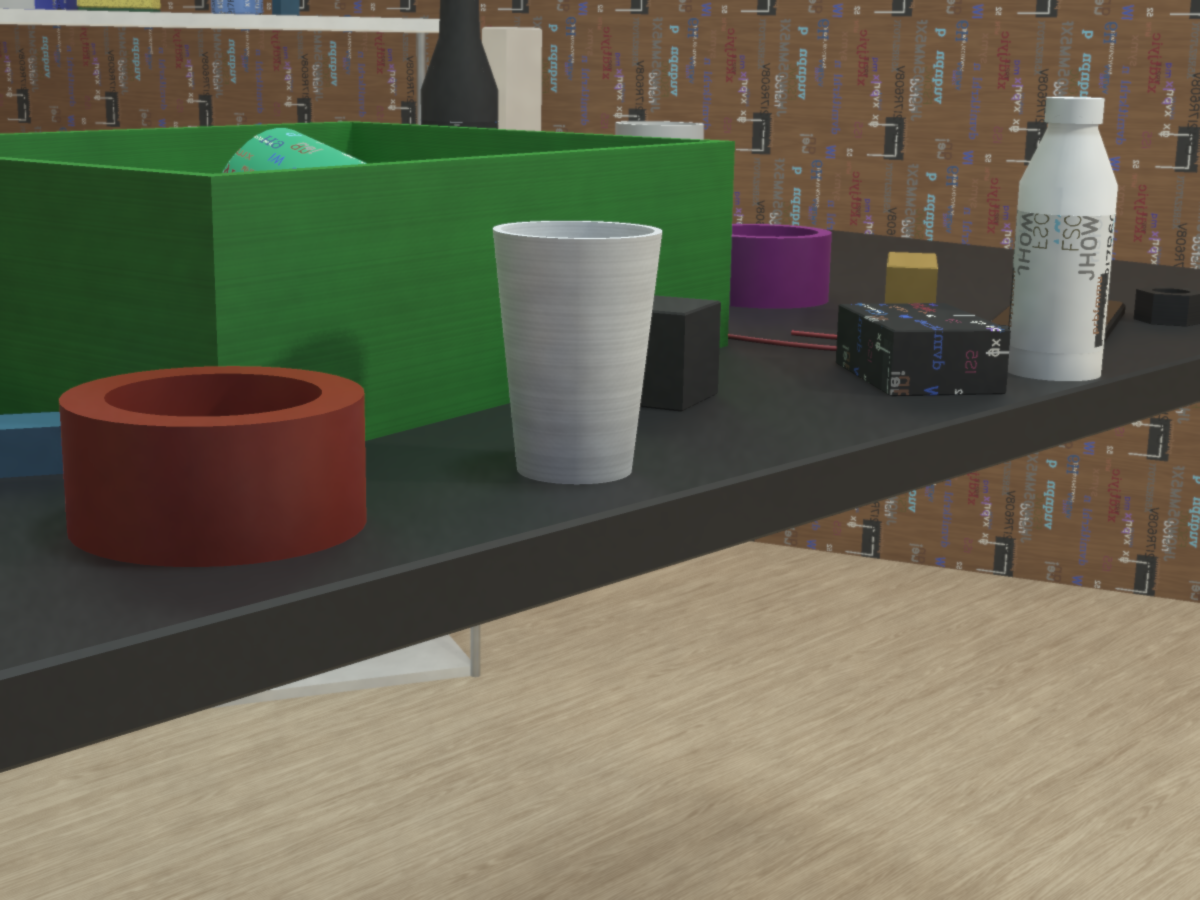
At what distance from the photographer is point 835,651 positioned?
2.793 metres

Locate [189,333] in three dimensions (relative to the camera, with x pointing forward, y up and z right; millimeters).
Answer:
(661, 46, -164)

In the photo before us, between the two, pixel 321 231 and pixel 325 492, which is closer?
pixel 325 492

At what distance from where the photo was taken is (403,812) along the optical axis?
7.146ft

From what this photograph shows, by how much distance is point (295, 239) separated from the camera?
679 millimetres

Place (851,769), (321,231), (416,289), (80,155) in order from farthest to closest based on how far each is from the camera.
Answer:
1. (851,769)
2. (80,155)
3. (416,289)
4. (321,231)

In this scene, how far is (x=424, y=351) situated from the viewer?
75.7 centimetres

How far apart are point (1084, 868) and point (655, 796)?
1.834ft

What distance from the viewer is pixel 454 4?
1.250 meters

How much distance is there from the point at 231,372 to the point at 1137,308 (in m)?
0.695

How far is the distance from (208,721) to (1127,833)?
130.7 centimetres

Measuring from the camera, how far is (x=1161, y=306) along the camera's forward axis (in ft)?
3.572

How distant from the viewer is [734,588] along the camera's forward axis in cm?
311.2

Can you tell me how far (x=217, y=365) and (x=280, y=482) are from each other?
0.117 metres

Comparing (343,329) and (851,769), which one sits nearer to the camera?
(343,329)

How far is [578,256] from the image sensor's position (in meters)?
0.635

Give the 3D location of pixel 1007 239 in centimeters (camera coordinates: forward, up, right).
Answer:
(307.7, 39.1, 75.7)
